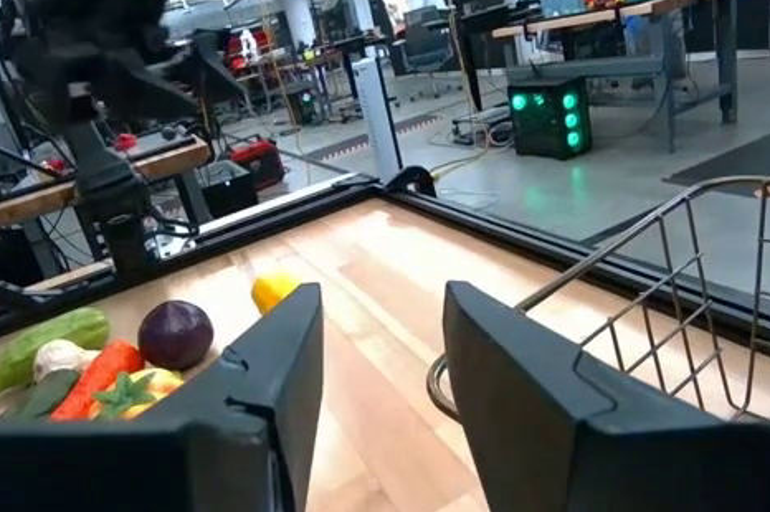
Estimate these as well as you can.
**Question:** Suppose the robot wants the orange carrot to leave its view as fast as possible. Should it rotate the camera left or right?
(1) left
(2) right
**Answer:** (2) right

**Question:** On a round trip from its current spot to the orange carrot and back, does the gripper's return leg head left in the camera view?
(1) no
(2) yes
**Answer:** (1) no

